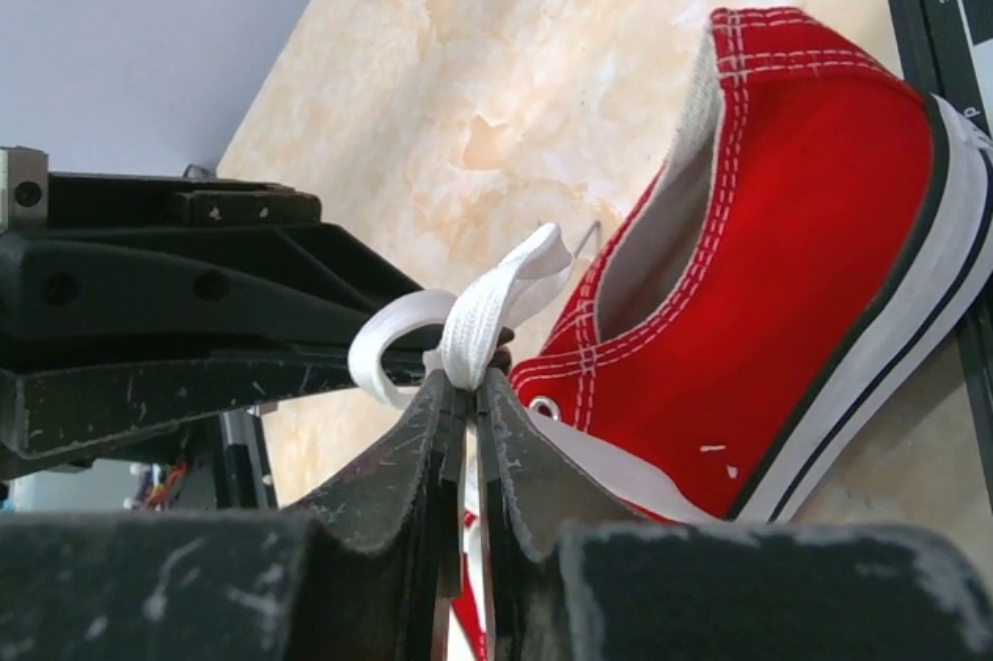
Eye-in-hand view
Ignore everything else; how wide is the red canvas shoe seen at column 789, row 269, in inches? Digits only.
2.9

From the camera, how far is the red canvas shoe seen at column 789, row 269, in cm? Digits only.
15.1

